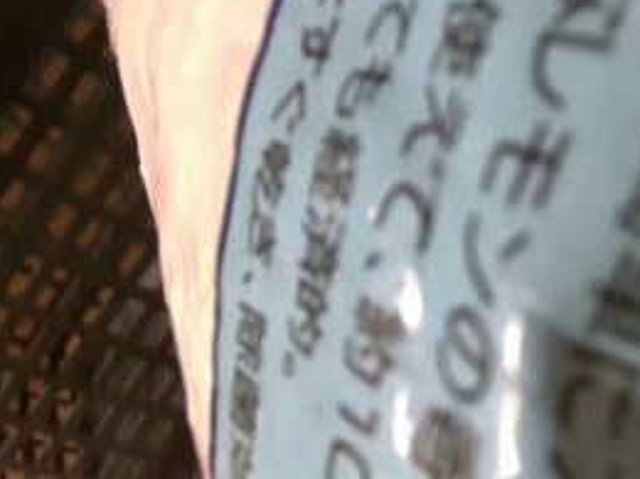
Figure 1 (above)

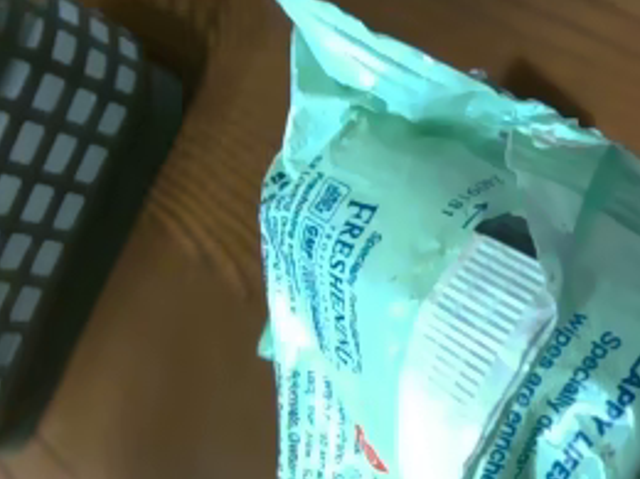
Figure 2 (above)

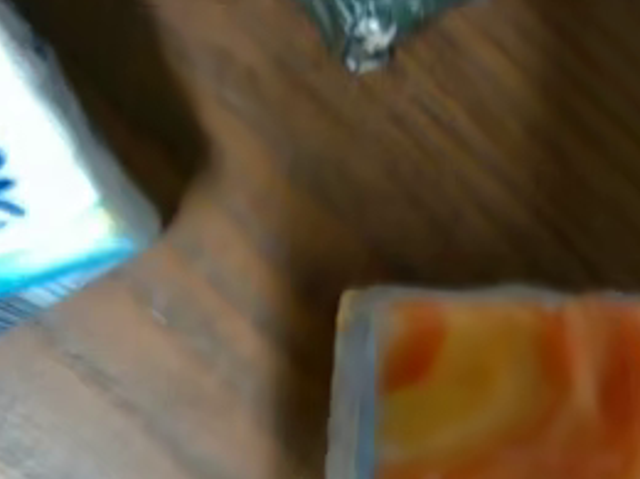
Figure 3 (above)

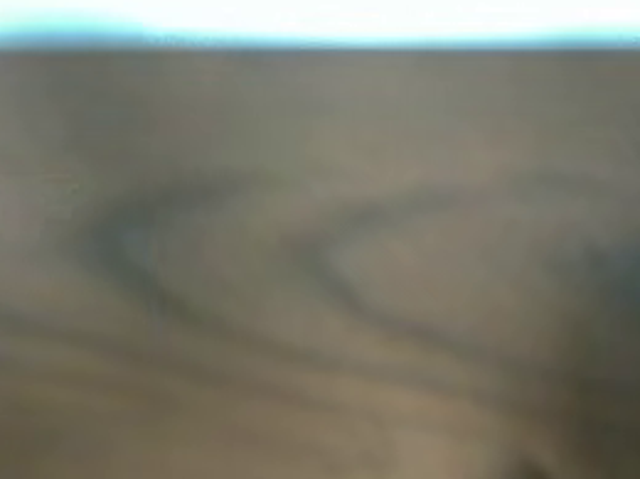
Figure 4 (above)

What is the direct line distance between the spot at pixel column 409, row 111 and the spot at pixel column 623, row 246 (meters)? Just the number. 0.101
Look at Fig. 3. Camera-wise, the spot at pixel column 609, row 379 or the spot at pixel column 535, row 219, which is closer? spot at pixel column 609, row 379
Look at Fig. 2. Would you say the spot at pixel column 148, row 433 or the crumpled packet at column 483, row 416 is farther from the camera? spot at pixel column 148, row 433
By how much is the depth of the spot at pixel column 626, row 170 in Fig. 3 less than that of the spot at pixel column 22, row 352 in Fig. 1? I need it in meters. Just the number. 0.362
